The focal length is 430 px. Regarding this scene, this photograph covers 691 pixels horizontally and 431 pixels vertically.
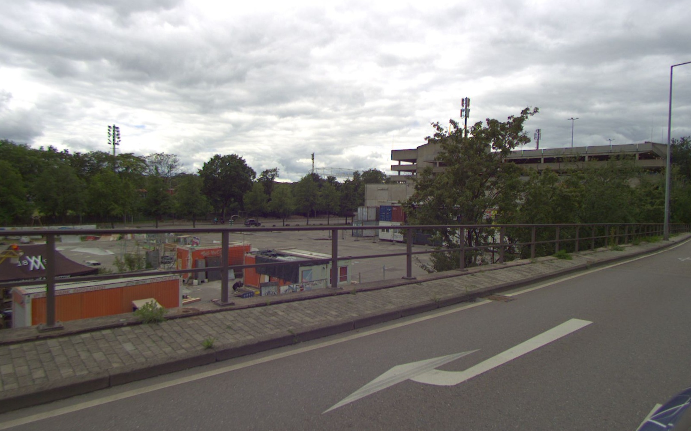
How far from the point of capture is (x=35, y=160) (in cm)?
7515

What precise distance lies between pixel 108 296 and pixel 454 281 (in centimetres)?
1443

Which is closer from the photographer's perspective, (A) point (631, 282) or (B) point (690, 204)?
(A) point (631, 282)

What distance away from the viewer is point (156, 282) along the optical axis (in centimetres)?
1820

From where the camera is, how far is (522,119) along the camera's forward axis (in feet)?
57.5

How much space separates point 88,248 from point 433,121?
48.1 meters

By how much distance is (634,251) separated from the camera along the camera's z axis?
17.1 metres

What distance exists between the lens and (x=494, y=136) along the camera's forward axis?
58.9 feet

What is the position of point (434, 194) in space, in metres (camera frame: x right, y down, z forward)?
(3.40, -0.79, 16.51)

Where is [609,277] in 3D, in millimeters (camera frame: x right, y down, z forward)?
(6403, 1442, 10791)

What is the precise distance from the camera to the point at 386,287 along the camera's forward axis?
110 ft

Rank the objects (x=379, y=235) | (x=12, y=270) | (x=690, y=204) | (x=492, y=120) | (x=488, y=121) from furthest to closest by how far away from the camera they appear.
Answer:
(x=379, y=235) → (x=690, y=204) → (x=12, y=270) → (x=488, y=121) → (x=492, y=120)

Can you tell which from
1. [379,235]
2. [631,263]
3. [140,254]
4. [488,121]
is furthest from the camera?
[379,235]

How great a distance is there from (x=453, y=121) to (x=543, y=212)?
4.69 m

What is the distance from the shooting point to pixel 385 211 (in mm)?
72446

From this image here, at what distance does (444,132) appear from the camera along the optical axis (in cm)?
1827

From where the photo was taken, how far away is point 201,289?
3076cm

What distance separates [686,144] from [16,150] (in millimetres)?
123979

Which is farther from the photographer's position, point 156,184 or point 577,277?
point 156,184

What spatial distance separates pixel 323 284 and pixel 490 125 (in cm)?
1330

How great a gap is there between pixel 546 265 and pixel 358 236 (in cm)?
6650

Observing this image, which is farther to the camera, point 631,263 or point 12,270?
point 12,270

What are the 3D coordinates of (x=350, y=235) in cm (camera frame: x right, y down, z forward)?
(83, 355, 8018)
